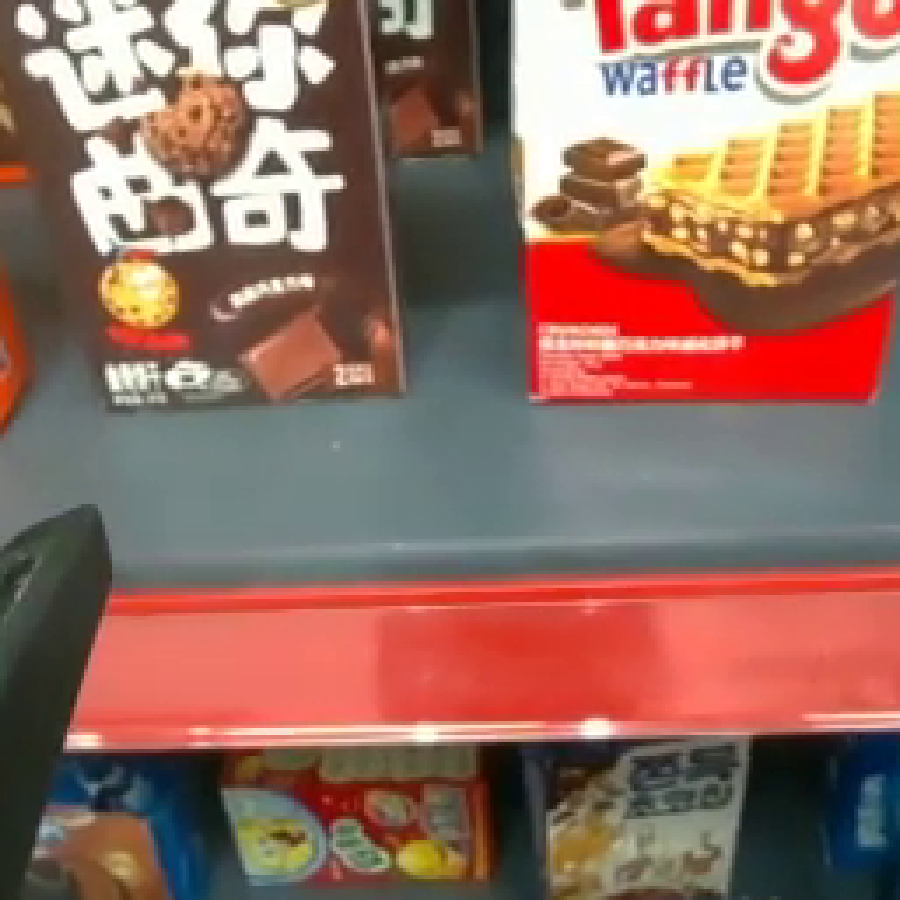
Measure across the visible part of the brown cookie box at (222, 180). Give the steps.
Physical size ~ 8.6 cm
Edge pixels: (43, 195), (385, 167)
Size in the image = sqrt((385 - 43)**2 + (195 - 167)**2) = 343 px
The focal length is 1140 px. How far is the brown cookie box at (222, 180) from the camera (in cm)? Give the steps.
Distance = focal length * physical size / size in the image = 1140 * 8.6 / 343 = 28.6 cm
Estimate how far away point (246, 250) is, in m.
0.292
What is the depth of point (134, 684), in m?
0.272
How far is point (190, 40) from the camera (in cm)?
26.0
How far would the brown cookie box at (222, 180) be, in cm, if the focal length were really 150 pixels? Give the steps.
Distance = focal length * physical size / size in the image = 150 * 8.6 / 343 = 3.8 cm
